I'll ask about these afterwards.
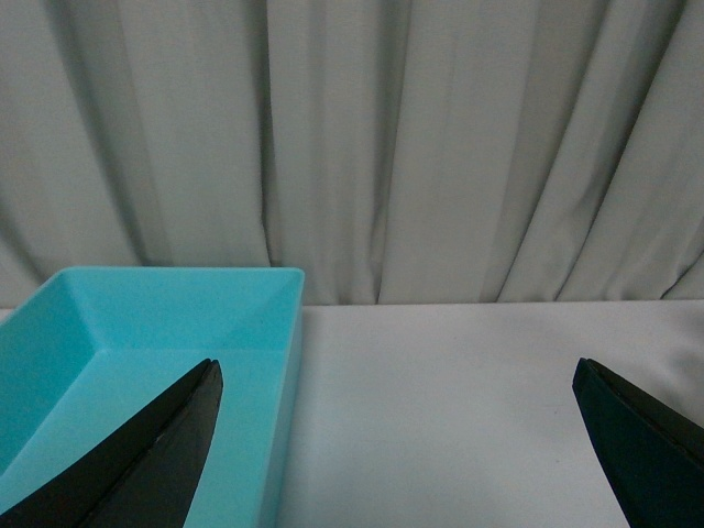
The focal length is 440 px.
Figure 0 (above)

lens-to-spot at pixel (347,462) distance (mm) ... 360
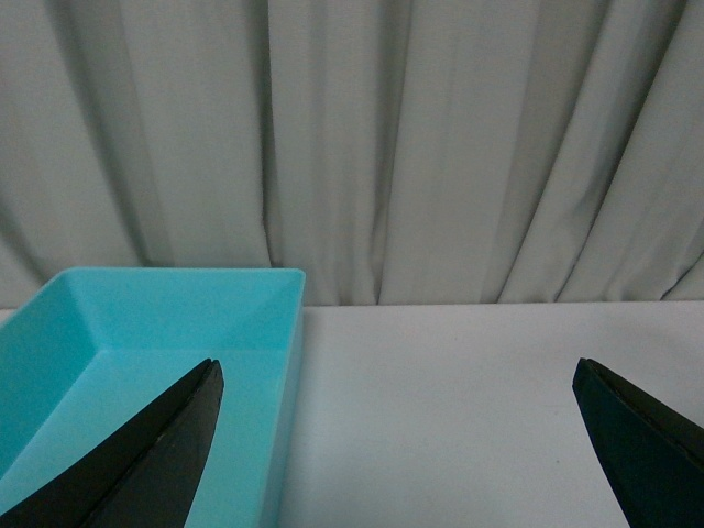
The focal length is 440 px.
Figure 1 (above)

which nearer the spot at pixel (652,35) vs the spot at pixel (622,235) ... spot at pixel (652,35)
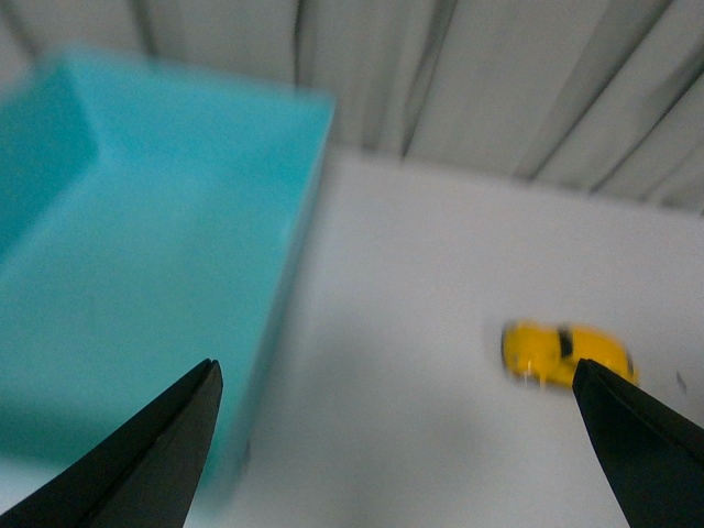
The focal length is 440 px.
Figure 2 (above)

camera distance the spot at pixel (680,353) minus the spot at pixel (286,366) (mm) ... 58
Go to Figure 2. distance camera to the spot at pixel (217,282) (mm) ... 360
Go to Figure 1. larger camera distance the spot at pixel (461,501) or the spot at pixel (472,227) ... spot at pixel (472,227)
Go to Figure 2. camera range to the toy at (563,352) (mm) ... 322
